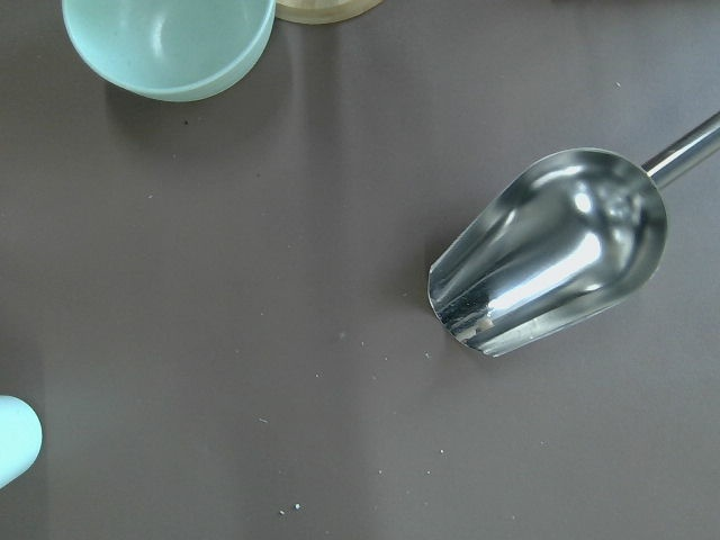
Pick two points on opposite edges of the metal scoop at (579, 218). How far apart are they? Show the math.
Real span ≈ 9.7 cm
Endpoints: (551, 155), (618, 303)
Span in pixels = sqrt((618 - 551)^2 + (303 - 155)^2) = 162 px
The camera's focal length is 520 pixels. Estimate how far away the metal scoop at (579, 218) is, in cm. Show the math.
Depth = focal length * real span / span in pixels = 520 * 9.7 / 162 = 31.1 cm
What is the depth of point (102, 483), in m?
0.353
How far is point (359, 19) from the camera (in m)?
0.369
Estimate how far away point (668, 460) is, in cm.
33.1
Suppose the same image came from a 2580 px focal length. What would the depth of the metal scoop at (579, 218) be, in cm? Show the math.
Depth = focal length * real span / span in pixels = 2580 * 9.7 / 162 = 154.5 cm
